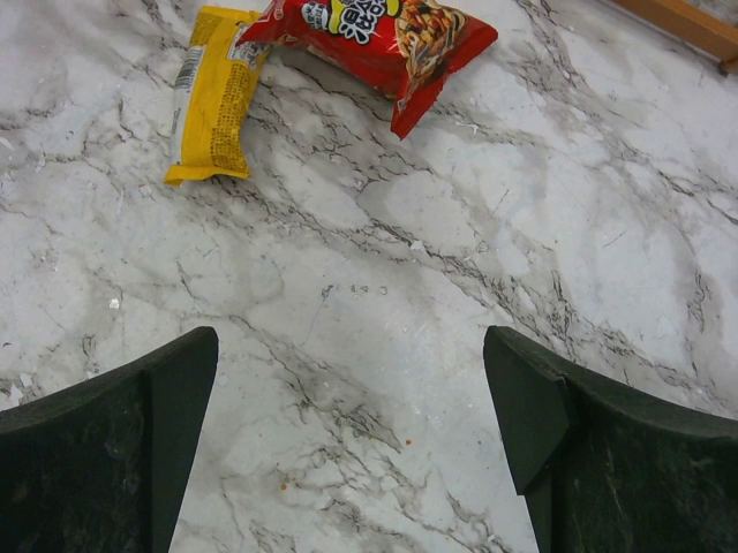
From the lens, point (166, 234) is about 0.286 metres away.
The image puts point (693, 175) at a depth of 0.318 metres.
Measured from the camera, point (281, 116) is 0.299 metres away.
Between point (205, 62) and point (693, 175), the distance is 0.336 metres.
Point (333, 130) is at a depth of 0.301 metres.
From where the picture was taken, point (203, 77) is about 0.268 metres away.
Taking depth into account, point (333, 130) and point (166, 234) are 0.127 metres apart.
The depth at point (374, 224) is 0.297 metres.
